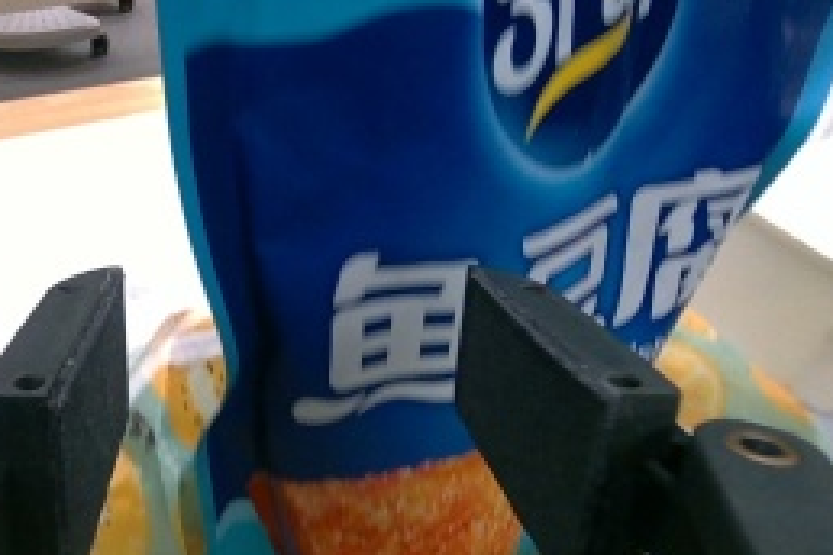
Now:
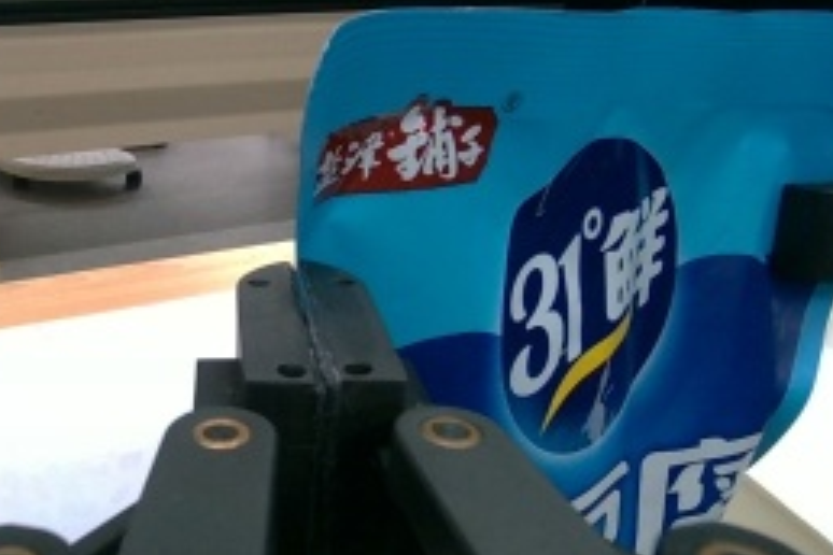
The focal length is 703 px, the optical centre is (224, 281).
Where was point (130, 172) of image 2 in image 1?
[96, 37]
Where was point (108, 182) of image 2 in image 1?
[72, 49]
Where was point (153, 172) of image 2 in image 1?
[120, 37]
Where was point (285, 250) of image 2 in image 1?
hidden
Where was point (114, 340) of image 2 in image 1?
[78, 154]
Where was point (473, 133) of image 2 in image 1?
out of view
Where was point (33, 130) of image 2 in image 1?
out of view
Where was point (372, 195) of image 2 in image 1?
out of view
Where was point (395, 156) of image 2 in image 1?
out of view
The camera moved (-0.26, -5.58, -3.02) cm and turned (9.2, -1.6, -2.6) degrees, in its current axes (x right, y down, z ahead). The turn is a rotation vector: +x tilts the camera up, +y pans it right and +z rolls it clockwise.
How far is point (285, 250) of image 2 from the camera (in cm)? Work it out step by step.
Same point in image 1: hidden, so can't triangulate
Estimated depth ≈ 66.0 cm
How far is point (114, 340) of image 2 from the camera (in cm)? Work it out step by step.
Same point in image 1: (78, 154)
Lens distortion: small
Without the rotation = (78, 154) rotated by (-9.2, 1.6, 2.6) degrees = (104, 263)
Shift in y = 263 − 340 = -77 px
Pixels from centre = 263 − 281 = -18 px
Depth = (focal length × move down − pixels from centre × move ahead) ÷ shift = (703 × (-5.58) − (-18) × (-3.02)) ÷ (-77) = (-3922.74 − 54.36) ÷ (-77) = -3977.1 ÷ (-77) = 51.7 cm
